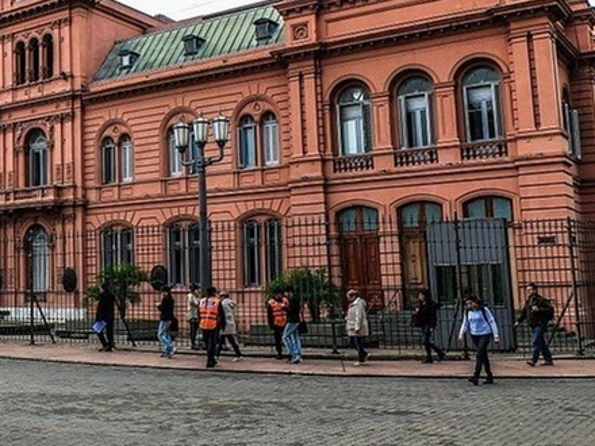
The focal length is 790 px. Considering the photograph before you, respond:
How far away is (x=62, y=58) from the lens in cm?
3487

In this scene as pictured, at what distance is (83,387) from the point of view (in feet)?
47.4

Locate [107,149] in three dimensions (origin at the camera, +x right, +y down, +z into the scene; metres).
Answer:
(-8.18, -3.19, 34.29)

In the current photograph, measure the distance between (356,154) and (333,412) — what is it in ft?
55.6

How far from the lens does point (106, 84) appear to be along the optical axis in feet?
111

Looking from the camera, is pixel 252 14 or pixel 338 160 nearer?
pixel 338 160

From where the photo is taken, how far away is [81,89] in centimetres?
3425

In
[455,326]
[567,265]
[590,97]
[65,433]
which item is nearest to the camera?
[65,433]

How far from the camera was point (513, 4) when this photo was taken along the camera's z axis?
24.2m

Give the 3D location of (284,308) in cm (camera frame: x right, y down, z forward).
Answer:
(-30, 200, 1867)

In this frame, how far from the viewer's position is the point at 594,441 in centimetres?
897

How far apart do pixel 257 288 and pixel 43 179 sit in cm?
1224

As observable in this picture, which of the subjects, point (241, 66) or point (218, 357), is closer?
point (218, 357)

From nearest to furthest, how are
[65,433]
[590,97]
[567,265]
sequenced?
1. [65,433]
2. [567,265]
3. [590,97]

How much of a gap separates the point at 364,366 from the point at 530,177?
32.6ft

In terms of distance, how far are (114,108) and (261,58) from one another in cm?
768

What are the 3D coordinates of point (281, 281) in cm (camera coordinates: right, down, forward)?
(-43, 165, 2240)

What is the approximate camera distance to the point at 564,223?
22920 millimetres

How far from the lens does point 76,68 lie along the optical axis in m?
34.5

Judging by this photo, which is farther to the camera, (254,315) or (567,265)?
(254,315)

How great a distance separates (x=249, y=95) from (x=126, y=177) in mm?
6945

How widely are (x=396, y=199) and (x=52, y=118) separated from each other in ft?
55.3

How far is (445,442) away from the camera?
894 centimetres
